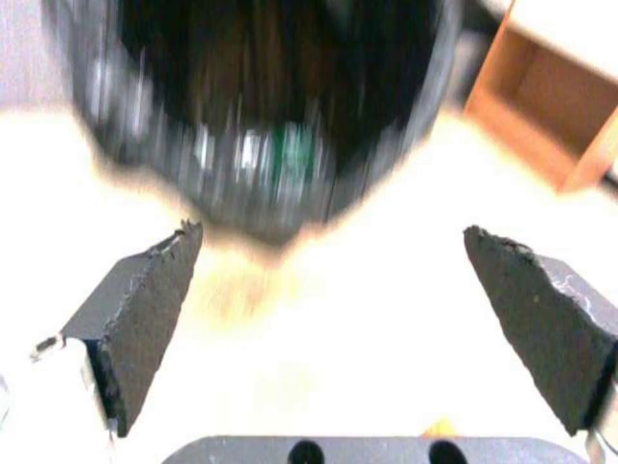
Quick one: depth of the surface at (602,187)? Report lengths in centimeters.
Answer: 104.2
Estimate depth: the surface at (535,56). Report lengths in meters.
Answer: 1.196
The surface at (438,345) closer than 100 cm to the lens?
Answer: yes
